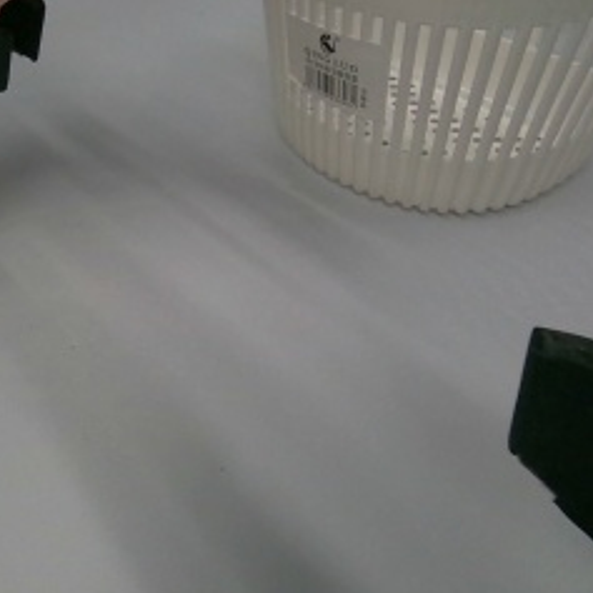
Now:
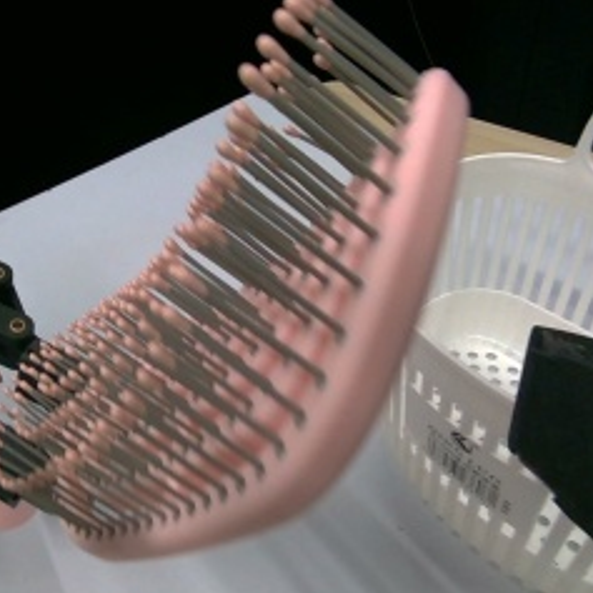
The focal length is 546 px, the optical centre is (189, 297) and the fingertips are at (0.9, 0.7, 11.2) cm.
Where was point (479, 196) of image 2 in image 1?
out of view
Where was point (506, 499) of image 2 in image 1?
[363, 86]
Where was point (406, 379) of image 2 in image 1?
[285, 8]
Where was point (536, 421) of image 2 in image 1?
out of view
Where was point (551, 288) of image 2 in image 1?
out of view
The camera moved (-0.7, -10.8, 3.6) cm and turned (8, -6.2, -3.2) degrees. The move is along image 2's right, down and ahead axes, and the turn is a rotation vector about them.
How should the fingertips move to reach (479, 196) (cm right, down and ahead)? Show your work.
Same point in image 1: out of view, so can't triangulate
Depth by eye ≈ 23.2 cm
Right of the camera = (x - centre x) · depth / focal length = (479 - 189) · 23.2 / 546 = 12.3 cm
Down from the camera = (y - centre y) · depth / focal length = (196 - 297) · 23.2 / 546 = -4.3 cm
From the fingertips = (right, down, depth) - fingertips = (12.3, -4.3, 23.2) - (0.9, 0.7, 11.2) = (11.4, -5.0, 12.0) cm
Between the fingers? no
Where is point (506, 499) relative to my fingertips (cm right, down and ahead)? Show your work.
Same point in image 1: (363, 86)
Lens distortion: small
With the camera's turn undone = (363, 86) rotated by (-8, 6.2, 3.2) degrees = (431, 174)
Shift in y = 174 - 499 = -325 px
Pixels from centre = 174 - 297 = -123 px
Depth = (focal length · move down - pixels from centre · move ahead) / shift = (546 · (-10.8) - (-123) · 3.6) / (-325) = (-5896.8 - (-442.8)) / (-325) = -5454 / (-325) = 16.8 cm
Right of the camera ≈ 9.9 cm
Down from the camera ≈ 6.3 cm
From the fingertips = (right, down, depth) - fingertips = (9.9, 6.3, 16.8) - (0.9, 0.7, 11.2) = (9.0, 5.6, 5.6) cm
Between the fingers? no
